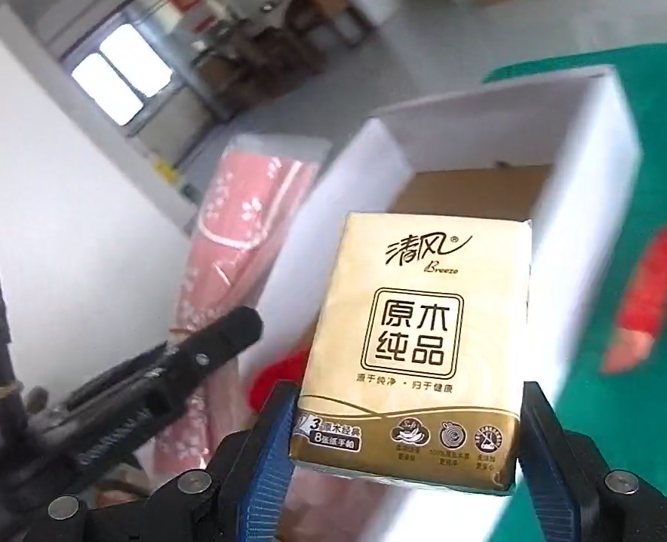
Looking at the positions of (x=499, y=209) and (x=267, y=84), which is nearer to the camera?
(x=499, y=209)

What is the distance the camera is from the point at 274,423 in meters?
0.099

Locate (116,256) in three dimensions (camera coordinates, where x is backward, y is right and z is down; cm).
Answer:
(-186.1, -94.0, -6.2)

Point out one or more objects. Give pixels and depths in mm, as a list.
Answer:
- gold tissue pack (421, 330): 107 mm

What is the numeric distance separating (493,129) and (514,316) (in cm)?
40.9

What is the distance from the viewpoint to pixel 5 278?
156.9 centimetres

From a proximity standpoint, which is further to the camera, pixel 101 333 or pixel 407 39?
pixel 407 39

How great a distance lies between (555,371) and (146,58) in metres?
5.447

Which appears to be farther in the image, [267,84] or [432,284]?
[267,84]

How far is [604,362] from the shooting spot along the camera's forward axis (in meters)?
0.279

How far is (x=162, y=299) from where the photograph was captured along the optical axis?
2.016m

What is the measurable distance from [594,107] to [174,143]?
5123 mm

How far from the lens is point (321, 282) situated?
1.805 feet

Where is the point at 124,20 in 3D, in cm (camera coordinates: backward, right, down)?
(-432.3, -244.3, -275.7)

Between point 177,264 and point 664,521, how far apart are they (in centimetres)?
214.5

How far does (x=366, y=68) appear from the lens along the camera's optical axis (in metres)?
3.146

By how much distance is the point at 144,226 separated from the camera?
6.312 feet

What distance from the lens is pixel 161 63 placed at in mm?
4681
